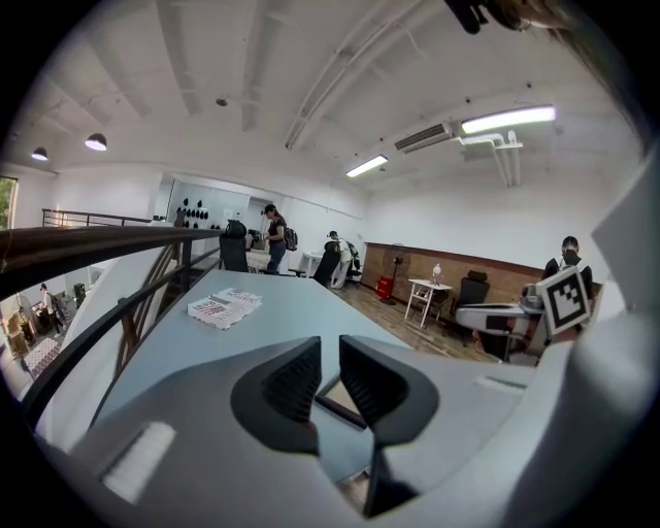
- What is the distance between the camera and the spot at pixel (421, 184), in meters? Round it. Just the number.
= 3.3
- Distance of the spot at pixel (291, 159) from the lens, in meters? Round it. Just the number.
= 3.5
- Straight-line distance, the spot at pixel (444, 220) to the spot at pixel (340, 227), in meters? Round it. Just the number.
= 2.7
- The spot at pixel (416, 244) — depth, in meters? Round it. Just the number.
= 3.3
